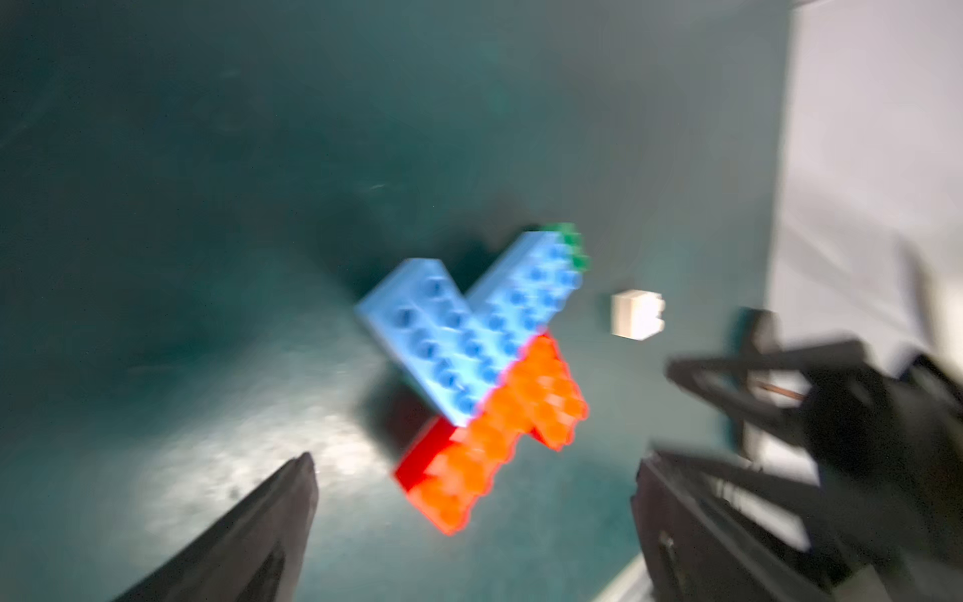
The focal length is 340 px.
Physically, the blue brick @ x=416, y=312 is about 64 mm in length.
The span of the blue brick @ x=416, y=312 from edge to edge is 33 mm.
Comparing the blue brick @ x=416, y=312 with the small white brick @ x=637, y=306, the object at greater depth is the small white brick.
